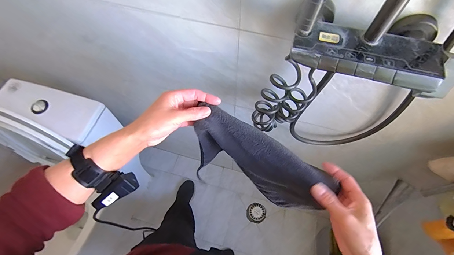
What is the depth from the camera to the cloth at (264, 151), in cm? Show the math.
Edge pixels: (197, 104), (339, 184)
Real size across the view ≈ 32.5 cm
Size in the image = √((339 − 197)² + (184 − 104)²) = 163 px
Focal length ≈ 240 px
Distance from the camera = focal length × real size ÷ size in the image = 240 × 32.5 ÷ 163 = 47.9 cm
